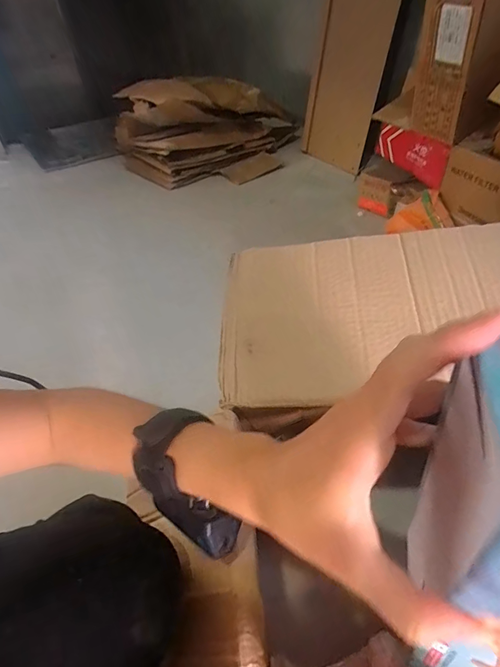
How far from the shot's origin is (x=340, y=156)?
159.1 cm

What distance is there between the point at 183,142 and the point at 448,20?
109.4 cm

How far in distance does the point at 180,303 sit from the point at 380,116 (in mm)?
1302

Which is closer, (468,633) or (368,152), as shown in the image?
(468,633)

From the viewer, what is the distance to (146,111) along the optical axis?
4.774 ft

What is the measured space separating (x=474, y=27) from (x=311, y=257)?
0.703 meters

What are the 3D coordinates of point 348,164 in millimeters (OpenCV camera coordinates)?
(417, -714, 1562)

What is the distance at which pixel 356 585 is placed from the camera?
0.496 ft

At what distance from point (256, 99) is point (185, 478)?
5.507 ft

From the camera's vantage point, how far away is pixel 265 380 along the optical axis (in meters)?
0.363

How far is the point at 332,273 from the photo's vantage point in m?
0.403

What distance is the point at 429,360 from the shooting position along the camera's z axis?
12.7cm

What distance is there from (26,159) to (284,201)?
129.4 cm

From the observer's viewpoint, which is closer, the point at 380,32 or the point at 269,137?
the point at 380,32

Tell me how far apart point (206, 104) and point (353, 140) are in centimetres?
60.9

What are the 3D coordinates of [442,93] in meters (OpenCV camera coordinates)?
(0.444, -0.553, 0.855)

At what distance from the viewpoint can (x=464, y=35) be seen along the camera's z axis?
28.88 inches

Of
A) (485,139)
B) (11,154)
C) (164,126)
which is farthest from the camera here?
(11,154)

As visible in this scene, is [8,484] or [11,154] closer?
[8,484]

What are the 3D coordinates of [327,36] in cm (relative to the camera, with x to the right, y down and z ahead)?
(29.9, -114.6, 143.2)

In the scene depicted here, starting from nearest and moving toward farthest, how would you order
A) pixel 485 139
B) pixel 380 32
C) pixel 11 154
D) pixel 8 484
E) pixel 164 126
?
pixel 8 484 < pixel 485 139 < pixel 380 32 < pixel 164 126 < pixel 11 154

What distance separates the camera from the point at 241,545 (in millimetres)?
294

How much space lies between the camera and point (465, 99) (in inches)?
33.03
